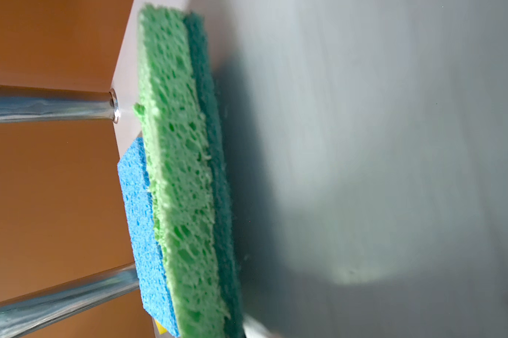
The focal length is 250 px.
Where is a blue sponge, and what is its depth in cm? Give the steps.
Position in the image: (156, 299)
Opposite edges: (128, 148), (162, 325)
Apparent span = sqrt((162 - 128)^2 + (325 - 148)^2) = 180 px
Actual span ≈ 11.8 cm
Distance = focal length * actual span / apparent span = 250 * 11.8 / 180 = 16.4 cm
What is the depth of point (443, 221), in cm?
4.4
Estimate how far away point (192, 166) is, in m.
0.07
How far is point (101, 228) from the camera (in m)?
0.58
